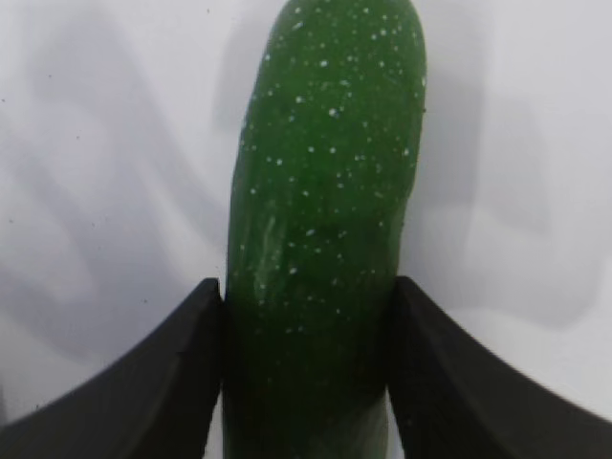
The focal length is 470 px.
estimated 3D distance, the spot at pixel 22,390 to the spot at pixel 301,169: 17 cm
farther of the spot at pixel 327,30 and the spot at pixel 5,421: The spot at pixel 5,421
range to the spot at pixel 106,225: 18 cm
